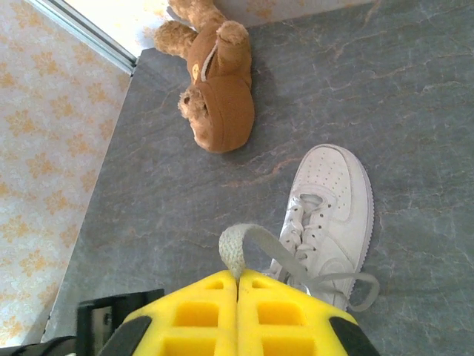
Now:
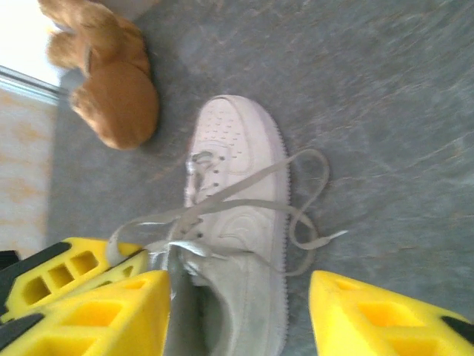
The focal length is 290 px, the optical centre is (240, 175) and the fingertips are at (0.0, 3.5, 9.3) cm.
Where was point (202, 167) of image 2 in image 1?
[308, 207]
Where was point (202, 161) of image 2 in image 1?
[308, 201]
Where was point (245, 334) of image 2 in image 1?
out of view
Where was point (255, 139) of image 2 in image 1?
[357, 196]
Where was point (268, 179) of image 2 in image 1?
[360, 233]
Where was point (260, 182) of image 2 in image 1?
[353, 234]
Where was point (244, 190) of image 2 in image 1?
[341, 239]
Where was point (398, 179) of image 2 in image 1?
out of view
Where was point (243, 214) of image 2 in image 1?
[338, 260]
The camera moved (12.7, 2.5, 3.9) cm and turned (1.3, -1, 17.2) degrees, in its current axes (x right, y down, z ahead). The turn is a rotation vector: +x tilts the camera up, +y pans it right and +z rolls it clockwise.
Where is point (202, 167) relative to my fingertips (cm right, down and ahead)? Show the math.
In image 1: (308, 207)
Lens distortion: small
Corrected for the turn = (308, 207) rotated by (-1.3, 1, -17.2) degrees = (321, 191)
Disparity in x = 321 − 202 = 119 px
Pixels from centre = 321 − 240 = 81 px
Depth = (focal length × move right − pixels from centre × move ahead) / disparity = (290 × 12.7 − 81 × 3.9) / 119 = (3683 − 315.9) / 119 = 3367.1 / 119 = 28.3 cm
Right of the camera = (x − centre x) × depth / focal length = (202 − 240) × 28.3 / 290 = -3.7 cm
Down from the camera = (y − centre y) × depth / focal length = (167 − 175) × 28.3 / 290 = -0.8 cm
Offset = (right, down, depth) − fingertips = (-3.7, -0.8, 28.3) − (0.0, 3.5, 9.3) = (-3.7, -4.3, 19.0) cm
If I closed now, would that point be between the fingertips? no
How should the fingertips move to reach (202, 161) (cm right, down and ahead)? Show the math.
In image 1: (308, 201)
Lens distortion: small
Corrected for the turn = (308, 201) rotated by (-1.3, 1, -17.2) degrees = (319, 186)
Disparity in x = 319 − 202 = 117 px
Pixels from centre = 319 − 240 = 79 px
Depth = (focal length × move right − pixels from centre × move ahead) / disparity = (290 × 12.7 − 79 × 3.9) / 117 = (3683 − 308.1) / 117 = 3374.9 / 117 = 28.8 cm
Right of the camera = (x − centre x) × depth / focal length = (202 − 240) × 28.8 / 290 = -3.8 cm
Down from the camera = (y − centre y) × depth / focal length = (161 − 175) × 28.8 / 290 = -1.4 cm
Offset = (right, down, depth) − fingertips = (-3.8, -1.4, 28.8) − (0.0, 3.5, 9.3) = (-3.8, -4.9, 19.5) cm
If I closed now, would that point be between the fingertips? no
